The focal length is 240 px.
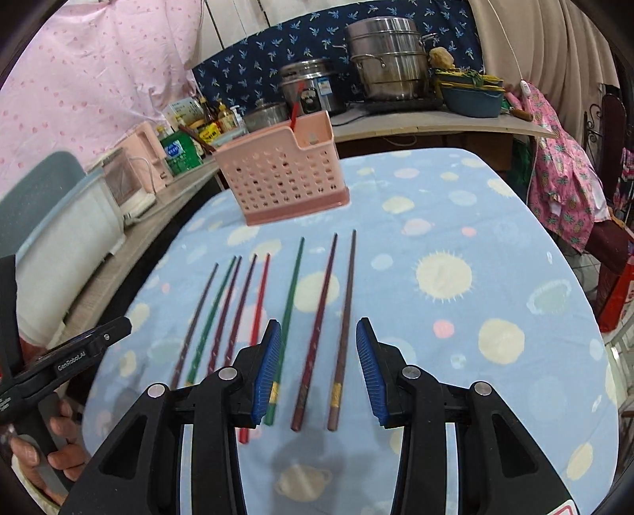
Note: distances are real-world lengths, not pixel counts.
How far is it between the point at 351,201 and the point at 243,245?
0.183 m

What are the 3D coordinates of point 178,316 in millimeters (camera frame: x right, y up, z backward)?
(-195, -70, -298)

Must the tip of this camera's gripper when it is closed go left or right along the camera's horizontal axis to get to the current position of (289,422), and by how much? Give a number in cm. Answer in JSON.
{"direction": "left", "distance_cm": 2.5}

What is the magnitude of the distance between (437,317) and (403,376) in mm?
147

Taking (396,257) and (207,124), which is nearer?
(396,257)

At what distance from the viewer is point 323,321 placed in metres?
0.234

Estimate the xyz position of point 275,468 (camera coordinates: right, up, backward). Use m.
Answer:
(-0.034, -0.157, -0.141)

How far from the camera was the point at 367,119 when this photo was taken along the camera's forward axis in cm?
67.9

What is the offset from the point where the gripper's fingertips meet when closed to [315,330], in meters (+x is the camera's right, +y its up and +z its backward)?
(-0.004, -0.025, -0.100)

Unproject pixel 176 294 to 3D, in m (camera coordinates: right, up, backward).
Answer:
(-0.221, -0.044, -0.334)

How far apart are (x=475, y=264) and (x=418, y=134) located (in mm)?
519

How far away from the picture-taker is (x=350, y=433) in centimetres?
15.2

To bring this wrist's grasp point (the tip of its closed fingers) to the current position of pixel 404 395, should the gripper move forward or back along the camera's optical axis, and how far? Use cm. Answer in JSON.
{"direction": "back", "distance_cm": 6.0}

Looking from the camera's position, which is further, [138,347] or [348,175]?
[348,175]

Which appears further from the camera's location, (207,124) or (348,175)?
(207,124)

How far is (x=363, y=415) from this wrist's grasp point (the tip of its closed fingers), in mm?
89

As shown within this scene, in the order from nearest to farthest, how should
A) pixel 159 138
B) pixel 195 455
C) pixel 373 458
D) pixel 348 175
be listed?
pixel 195 455 → pixel 373 458 → pixel 348 175 → pixel 159 138

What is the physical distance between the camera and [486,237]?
0.244 meters

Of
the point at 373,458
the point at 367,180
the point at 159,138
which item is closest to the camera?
the point at 373,458

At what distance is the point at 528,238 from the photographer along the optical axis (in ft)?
0.722

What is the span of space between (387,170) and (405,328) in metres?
0.333

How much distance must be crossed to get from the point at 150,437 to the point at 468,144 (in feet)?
2.911

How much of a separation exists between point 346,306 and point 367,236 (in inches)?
4.25

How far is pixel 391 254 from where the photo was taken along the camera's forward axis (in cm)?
27.1

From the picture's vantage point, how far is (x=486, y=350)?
0.525 ft

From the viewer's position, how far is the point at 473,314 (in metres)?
0.187

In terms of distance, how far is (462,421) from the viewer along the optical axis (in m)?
0.060
